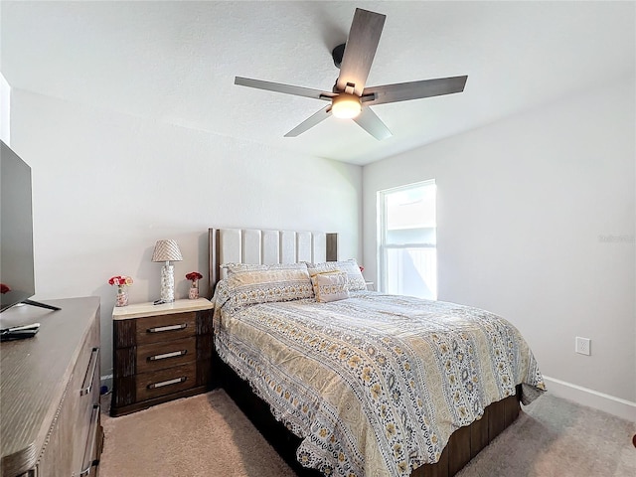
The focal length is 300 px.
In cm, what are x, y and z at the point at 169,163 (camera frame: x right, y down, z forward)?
(-151, -76, 306)

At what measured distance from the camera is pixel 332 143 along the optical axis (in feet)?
11.9

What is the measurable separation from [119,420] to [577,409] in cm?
347

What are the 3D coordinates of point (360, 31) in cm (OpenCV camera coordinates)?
(20, -97, 140)

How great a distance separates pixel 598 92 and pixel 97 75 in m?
3.86

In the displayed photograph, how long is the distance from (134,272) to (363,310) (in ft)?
7.09

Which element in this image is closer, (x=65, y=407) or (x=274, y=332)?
(x=65, y=407)

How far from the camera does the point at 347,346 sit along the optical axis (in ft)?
4.92

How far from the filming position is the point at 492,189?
3.08m

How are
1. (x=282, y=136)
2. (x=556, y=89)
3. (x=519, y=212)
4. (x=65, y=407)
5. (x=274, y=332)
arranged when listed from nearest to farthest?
(x=65, y=407) → (x=274, y=332) → (x=556, y=89) → (x=519, y=212) → (x=282, y=136)

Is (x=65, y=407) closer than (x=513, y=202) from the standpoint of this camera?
Yes

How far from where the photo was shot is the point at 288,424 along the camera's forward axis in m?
1.57

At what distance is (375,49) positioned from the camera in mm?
1517

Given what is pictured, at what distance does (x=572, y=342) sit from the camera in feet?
8.32

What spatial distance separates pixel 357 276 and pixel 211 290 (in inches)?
61.2

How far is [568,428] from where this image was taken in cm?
208

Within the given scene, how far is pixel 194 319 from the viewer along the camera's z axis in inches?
102

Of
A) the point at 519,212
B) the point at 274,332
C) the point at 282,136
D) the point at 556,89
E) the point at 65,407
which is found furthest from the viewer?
the point at 282,136

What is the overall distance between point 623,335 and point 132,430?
3.65 meters

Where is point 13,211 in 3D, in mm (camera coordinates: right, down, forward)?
(-1311, -118, 1295)

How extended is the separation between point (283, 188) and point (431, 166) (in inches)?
72.4

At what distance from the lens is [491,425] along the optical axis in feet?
6.22
